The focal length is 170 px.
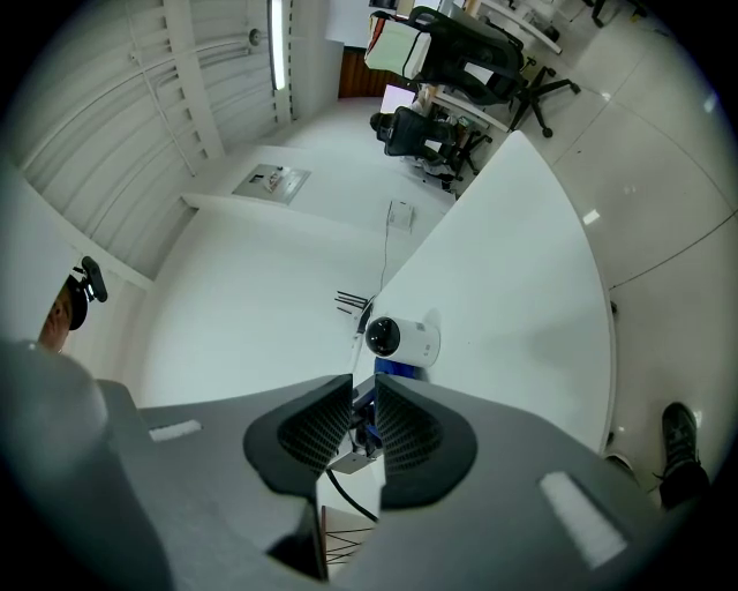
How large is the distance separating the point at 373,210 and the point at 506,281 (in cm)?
132.4

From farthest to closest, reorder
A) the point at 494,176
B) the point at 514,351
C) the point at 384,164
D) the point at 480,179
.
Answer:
the point at 384,164
the point at 480,179
the point at 494,176
the point at 514,351

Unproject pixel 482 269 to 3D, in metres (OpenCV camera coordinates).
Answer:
(0.154, -0.028, 0.205)

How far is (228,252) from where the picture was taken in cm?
121.4

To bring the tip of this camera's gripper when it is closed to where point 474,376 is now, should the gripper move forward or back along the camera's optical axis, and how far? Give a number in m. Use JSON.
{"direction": "forward", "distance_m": 0.059}

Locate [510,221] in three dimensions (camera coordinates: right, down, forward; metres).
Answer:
(0.174, -0.084, 0.167)

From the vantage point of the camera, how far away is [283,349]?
42.02 inches

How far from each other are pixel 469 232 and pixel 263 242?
149.4cm

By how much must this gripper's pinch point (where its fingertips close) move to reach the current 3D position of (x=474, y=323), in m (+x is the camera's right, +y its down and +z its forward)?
(0.142, -0.011, 0.088)

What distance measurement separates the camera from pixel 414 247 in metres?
1.267

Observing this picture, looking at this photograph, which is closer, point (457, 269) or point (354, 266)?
point (457, 269)

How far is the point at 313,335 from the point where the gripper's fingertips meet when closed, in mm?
1120

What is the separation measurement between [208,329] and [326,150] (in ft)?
6.768

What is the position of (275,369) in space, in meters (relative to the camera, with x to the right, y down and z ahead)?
(-0.600, 0.524, 1.011)

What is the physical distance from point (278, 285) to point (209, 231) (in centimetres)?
94.9

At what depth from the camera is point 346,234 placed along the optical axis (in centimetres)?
132.8

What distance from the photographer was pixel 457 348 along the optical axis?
0.699 ft

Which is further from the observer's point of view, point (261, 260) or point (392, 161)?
point (392, 161)

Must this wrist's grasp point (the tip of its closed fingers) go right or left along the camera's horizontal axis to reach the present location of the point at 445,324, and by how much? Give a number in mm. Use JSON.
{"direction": "right", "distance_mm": 132}

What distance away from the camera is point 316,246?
1.372 m

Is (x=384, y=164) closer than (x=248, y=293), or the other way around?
(x=248, y=293)

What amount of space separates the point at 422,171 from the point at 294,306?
2.295 m

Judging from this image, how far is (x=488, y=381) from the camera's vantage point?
0.145 m

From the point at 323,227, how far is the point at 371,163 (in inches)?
37.58

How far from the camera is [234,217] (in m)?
1.332

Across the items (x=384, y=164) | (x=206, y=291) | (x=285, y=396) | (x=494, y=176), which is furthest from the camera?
(x=384, y=164)

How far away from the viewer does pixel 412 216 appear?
1363mm
